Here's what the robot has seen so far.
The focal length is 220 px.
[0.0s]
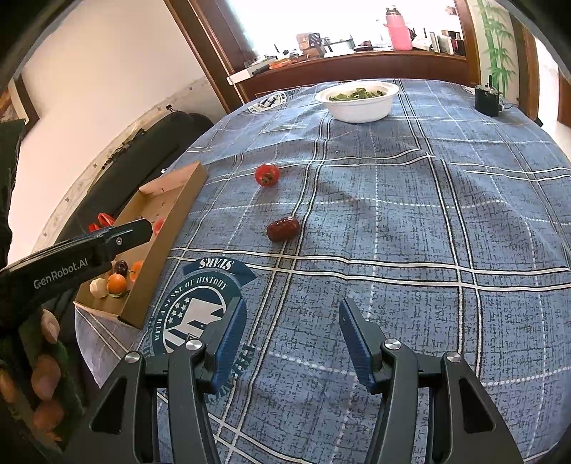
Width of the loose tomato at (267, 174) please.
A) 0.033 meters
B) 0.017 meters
A)

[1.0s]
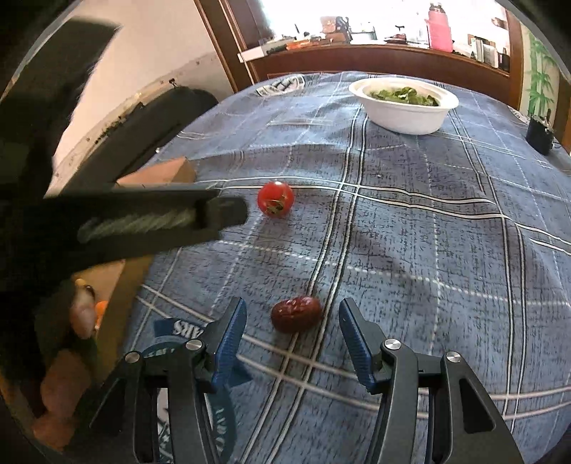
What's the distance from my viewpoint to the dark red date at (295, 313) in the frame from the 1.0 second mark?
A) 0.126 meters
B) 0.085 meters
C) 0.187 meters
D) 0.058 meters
A)

